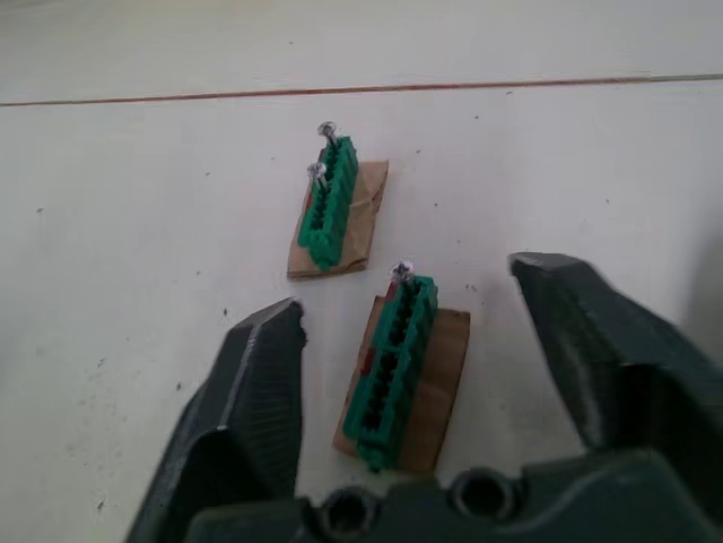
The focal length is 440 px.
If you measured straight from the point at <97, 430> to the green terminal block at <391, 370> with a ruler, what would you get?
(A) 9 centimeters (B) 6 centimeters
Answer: A
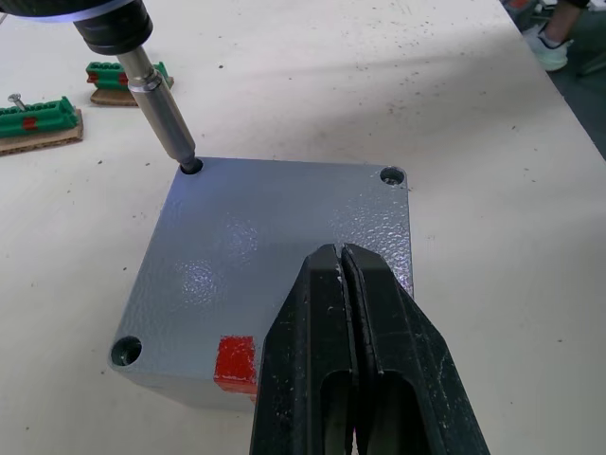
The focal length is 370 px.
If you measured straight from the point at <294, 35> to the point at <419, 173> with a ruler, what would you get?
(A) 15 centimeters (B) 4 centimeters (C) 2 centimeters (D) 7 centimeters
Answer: A
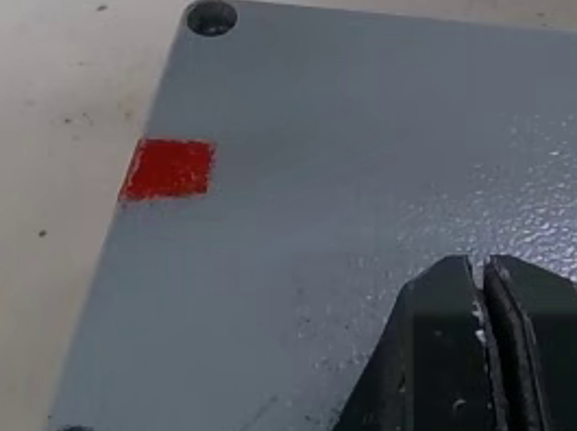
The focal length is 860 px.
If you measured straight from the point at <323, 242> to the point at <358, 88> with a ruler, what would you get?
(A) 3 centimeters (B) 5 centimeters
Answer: A
